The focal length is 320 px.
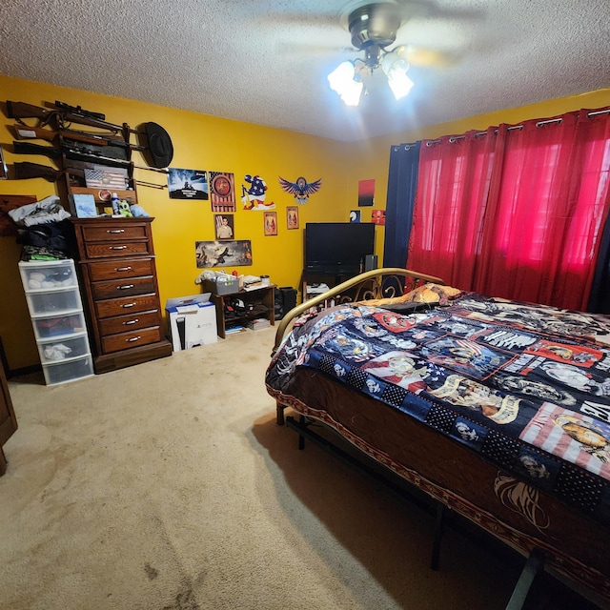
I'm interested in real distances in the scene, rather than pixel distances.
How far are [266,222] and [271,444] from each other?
2722mm

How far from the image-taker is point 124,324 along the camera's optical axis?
2.84 metres

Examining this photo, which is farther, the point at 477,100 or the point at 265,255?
the point at 265,255

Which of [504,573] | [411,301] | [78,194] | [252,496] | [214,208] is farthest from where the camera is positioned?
[214,208]

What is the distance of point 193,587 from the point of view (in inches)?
46.0

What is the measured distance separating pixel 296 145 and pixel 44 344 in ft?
10.8

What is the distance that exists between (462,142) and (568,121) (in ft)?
2.62

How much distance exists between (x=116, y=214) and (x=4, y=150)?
840 millimetres

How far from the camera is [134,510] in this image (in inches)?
58.6

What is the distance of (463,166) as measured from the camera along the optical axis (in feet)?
10.1

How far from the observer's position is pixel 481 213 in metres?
3.04

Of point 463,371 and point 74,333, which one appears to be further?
point 74,333

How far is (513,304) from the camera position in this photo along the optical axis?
2.25 meters

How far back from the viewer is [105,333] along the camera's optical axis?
2.75 meters

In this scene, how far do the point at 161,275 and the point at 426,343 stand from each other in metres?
2.75

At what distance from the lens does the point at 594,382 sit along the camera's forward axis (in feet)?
4.00

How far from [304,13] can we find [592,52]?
5.70ft

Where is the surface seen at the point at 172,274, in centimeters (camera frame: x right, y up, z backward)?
(-139, 32, -338)

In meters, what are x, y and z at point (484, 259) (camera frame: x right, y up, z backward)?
(1.72, 0.43, -3.06)

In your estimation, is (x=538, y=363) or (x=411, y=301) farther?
(x=411, y=301)

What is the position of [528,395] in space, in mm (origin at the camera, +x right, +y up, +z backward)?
(784, -316, -1124)

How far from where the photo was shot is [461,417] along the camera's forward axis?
3.43 ft

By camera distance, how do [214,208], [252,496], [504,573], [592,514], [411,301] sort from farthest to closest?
1. [214,208]
2. [411,301]
3. [252,496]
4. [504,573]
5. [592,514]
